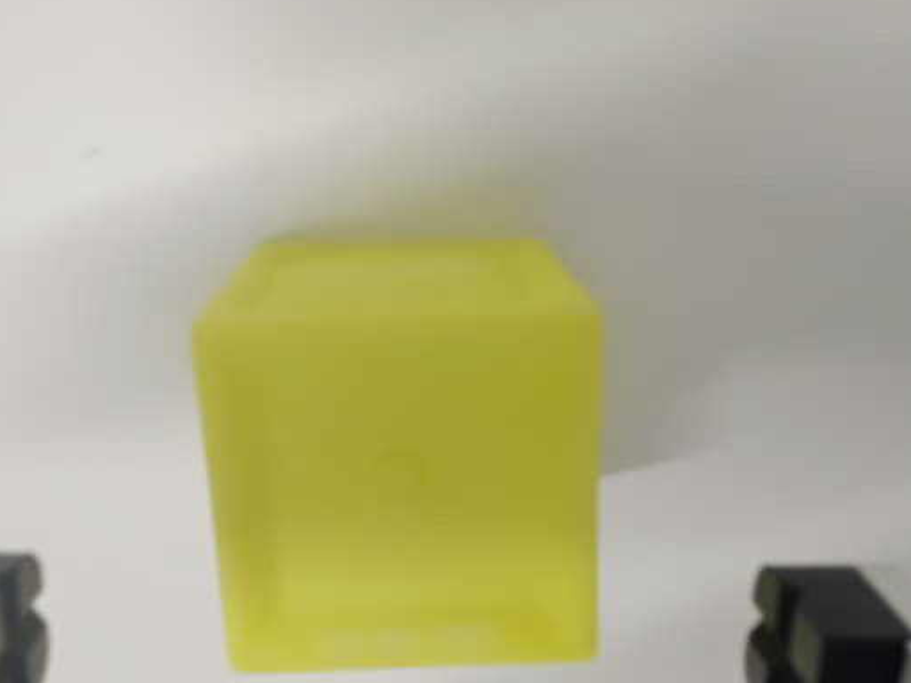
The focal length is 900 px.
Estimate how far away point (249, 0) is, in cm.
15.3
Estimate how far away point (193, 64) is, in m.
0.156
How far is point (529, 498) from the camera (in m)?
0.118
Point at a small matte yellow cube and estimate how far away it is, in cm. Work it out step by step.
Position in the image: (397, 392)
Edges: (206, 456), (596, 453)
Size in the image = √((596 - 206)² + (456 - 453)²) = 390 px
Actual size ≈ 5.1 cm
Depth = focal length · actual size / size in the image = 900 · 5.1 / 390 = 11.8 cm
